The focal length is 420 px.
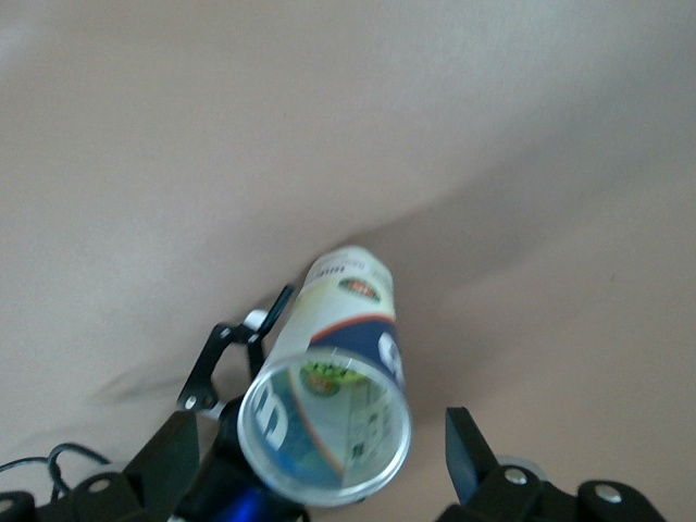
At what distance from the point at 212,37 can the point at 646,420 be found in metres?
0.521

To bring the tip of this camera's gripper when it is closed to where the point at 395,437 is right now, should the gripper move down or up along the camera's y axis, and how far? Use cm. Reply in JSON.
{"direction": "down", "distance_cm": 2.7}

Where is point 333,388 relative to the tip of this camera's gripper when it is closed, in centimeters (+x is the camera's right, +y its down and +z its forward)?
(0.0, 2.2, 11.0)

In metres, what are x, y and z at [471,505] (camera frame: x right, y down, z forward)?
(0.027, 0.053, 0.092)

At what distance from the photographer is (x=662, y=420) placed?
40.2 cm

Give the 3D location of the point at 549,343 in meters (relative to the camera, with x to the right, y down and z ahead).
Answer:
(0.184, 0.074, 0.386)

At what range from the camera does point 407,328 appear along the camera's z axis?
1.279 feet

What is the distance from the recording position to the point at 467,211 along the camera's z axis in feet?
1.173

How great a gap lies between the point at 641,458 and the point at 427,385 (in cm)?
22.8

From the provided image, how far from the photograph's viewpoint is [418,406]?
41.2cm

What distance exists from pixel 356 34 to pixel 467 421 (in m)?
0.298

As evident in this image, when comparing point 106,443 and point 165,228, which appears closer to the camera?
point 165,228

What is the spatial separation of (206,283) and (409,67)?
255 mm

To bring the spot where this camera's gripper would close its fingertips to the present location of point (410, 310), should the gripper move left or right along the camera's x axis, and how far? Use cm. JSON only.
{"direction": "right", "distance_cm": 6.5}

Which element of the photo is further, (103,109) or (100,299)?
(100,299)

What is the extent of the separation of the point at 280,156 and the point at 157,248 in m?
0.142

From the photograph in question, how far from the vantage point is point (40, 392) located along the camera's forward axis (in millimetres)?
429

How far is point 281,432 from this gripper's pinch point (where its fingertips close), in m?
0.077

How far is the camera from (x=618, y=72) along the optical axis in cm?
32.2

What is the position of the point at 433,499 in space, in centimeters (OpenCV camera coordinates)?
(8.8, 25.1, 44.2)

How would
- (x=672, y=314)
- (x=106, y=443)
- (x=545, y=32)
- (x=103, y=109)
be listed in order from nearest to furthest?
(x=545, y=32) < (x=103, y=109) < (x=672, y=314) < (x=106, y=443)

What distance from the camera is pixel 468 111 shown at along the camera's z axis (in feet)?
1.101

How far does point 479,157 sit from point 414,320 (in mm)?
153

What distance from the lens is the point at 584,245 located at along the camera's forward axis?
360 mm

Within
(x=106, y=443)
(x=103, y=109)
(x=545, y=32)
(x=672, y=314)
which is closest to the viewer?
(x=545, y=32)

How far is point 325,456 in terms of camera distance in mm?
228

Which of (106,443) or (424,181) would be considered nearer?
(424,181)
